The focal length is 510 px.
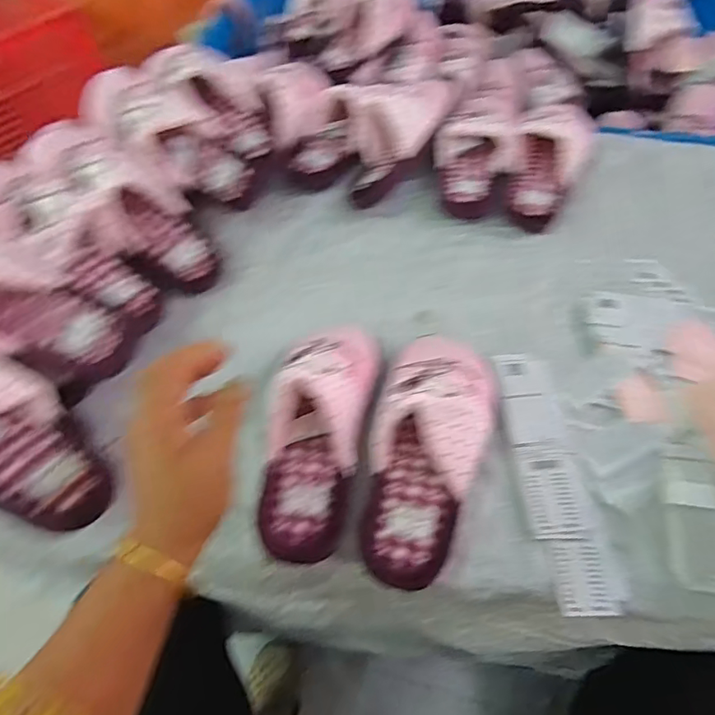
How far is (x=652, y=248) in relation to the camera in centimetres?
61.3

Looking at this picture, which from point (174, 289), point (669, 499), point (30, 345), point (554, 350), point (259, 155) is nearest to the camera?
point (669, 499)

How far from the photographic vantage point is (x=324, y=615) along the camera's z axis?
487 millimetres

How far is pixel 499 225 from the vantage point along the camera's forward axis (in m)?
0.631

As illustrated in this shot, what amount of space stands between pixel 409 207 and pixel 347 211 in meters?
0.081

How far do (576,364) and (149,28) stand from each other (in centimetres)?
152.8

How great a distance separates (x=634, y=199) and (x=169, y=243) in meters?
0.579

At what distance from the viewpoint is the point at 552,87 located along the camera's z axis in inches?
36.40

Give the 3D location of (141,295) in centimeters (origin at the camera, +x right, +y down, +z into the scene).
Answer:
(-22.7, -6.5, 56.2)

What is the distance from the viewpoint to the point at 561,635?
0.452 m

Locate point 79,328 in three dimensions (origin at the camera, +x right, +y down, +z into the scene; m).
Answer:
(-0.252, -0.026, 0.488)

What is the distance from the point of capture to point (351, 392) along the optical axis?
18.15 inches

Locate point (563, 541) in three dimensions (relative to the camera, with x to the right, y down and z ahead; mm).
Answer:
(174, 155, 419)

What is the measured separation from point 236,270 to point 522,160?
393mm

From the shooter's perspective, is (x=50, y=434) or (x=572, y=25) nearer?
(x=50, y=434)

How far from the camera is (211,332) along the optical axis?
23.11 inches

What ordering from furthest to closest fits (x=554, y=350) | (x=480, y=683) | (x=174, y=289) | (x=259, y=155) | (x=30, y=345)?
(x=480, y=683), (x=259, y=155), (x=174, y=289), (x=554, y=350), (x=30, y=345)

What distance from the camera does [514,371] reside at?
0.521 meters

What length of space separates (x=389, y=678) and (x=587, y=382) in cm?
60.4

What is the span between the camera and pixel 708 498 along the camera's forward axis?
0.401 m

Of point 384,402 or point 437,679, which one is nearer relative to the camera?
point 384,402

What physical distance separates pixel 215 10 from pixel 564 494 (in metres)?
1.045

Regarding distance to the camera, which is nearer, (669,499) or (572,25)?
(669,499)
